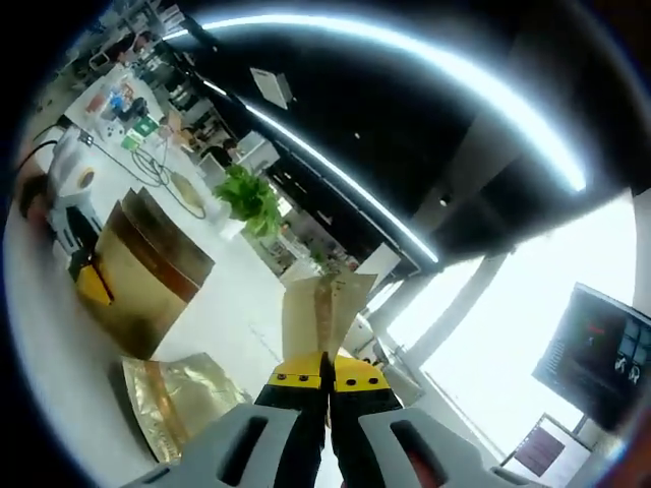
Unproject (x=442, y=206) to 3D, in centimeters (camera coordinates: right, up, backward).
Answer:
(170.9, 70.7, -310.6)

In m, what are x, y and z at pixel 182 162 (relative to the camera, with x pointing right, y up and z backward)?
(-1.028, 0.598, -1.089)

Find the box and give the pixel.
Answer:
(142, 280)

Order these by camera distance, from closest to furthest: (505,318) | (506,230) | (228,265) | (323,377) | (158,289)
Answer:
(323,377)
(158,289)
(228,265)
(505,318)
(506,230)

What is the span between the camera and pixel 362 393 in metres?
0.07

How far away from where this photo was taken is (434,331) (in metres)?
2.46

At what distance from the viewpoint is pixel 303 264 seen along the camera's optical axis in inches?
137.58

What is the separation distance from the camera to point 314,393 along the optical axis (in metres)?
0.07

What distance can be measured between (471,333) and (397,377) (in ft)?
3.33

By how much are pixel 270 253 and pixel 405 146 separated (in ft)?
9.81

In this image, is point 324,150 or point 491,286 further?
point 324,150

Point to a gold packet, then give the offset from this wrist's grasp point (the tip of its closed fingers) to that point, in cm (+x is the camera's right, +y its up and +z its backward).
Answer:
(183, 397), offset (-18.4, -11.0, -2.8)

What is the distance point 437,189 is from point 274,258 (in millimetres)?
3098

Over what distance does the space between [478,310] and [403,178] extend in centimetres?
230.7

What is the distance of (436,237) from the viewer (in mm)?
3970

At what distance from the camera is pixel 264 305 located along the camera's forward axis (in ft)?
2.29

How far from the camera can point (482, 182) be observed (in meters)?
2.10

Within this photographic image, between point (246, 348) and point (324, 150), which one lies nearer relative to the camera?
point (246, 348)

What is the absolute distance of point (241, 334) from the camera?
429 mm
